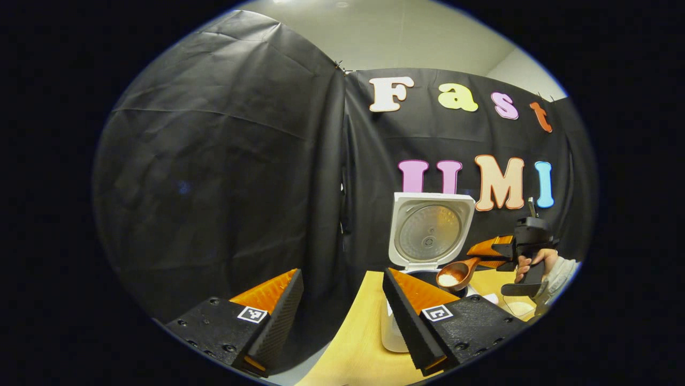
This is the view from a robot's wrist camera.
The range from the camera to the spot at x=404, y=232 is 427 millimeters.
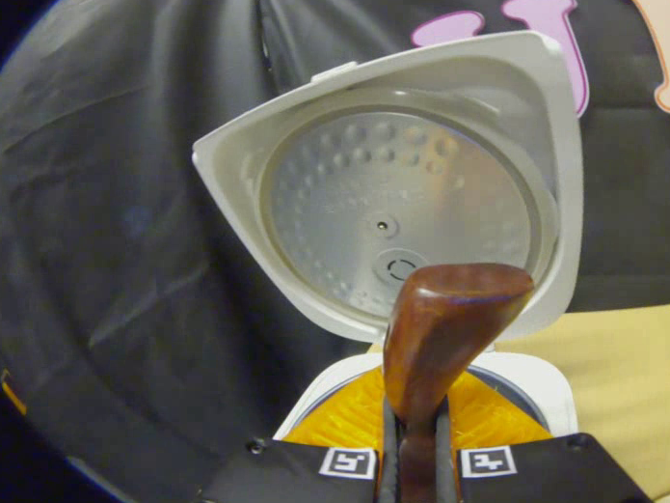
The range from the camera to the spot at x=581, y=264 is 443 millimeters.
